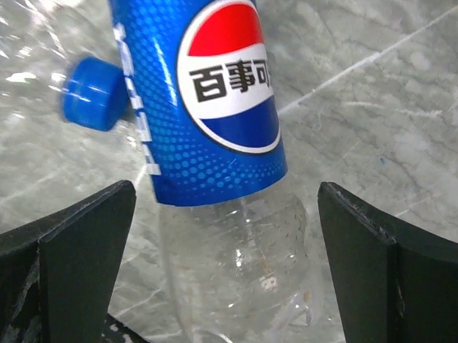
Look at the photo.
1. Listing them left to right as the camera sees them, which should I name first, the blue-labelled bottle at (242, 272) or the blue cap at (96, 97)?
the blue cap
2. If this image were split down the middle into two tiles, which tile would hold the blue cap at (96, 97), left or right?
left
